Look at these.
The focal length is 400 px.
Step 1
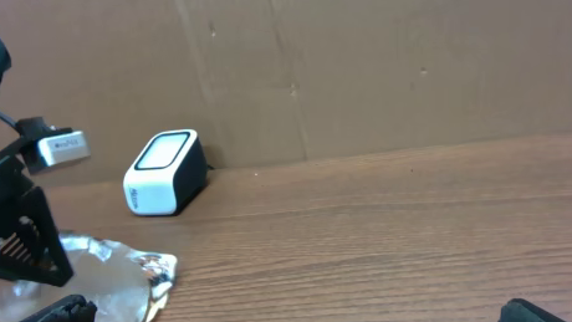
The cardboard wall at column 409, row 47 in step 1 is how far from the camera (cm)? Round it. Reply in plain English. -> I'd say 55 cm.
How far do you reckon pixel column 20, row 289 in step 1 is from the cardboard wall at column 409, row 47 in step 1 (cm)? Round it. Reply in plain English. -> Best guess: 53 cm.
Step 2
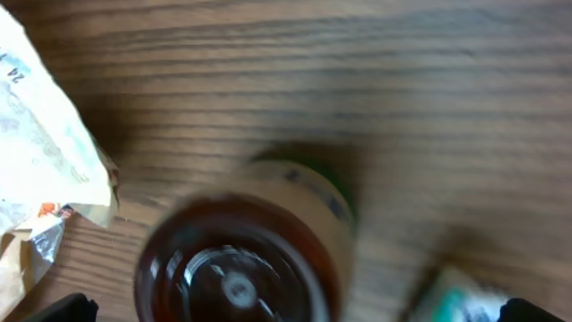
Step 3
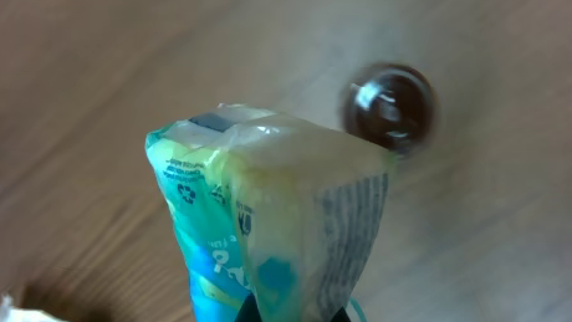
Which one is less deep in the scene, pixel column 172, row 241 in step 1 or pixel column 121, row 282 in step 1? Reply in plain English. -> Pixel column 121, row 282 in step 1 is closest.
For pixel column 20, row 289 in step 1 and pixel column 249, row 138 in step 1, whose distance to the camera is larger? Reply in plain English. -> I think pixel column 249, row 138 in step 1.
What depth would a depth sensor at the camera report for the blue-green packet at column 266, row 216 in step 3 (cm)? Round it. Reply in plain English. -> Approximately 7 cm.
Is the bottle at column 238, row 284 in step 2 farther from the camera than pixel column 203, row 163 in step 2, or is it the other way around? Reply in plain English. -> Pixel column 203, row 163 in step 2, I'd say.
